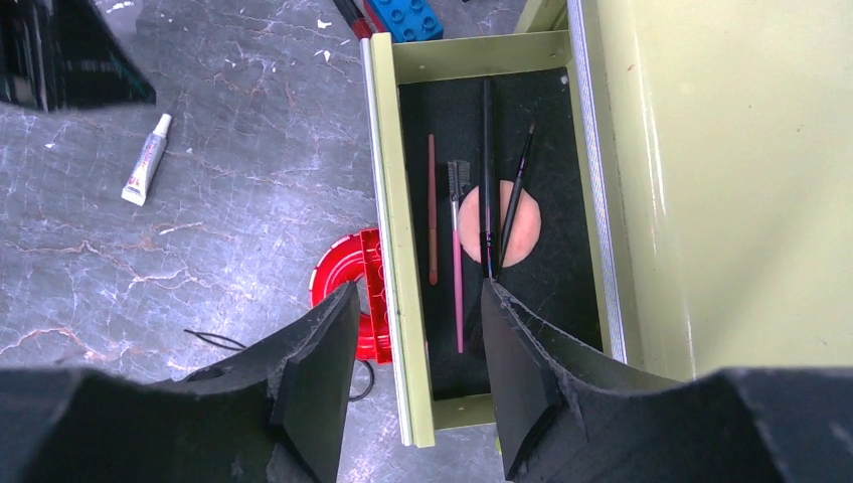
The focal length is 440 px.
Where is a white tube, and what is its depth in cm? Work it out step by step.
Position in the image: (146, 160)
Endpoints: (131, 202), (165, 113)
Apparent size = sqrt((165 - 131)^2 + (202 - 113)^2) = 95 px
True size: about 7.3 cm
Distance = focal length * true size / apparent size = 440 * 7.3 / 95 = 33.8 cm
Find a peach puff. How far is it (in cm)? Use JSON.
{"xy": [526, 229], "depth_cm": 29.7}
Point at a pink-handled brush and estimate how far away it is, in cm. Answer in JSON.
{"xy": [458, 292], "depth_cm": 30.2}
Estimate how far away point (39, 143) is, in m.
0.329
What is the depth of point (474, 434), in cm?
32.5
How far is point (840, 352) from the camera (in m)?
0.144
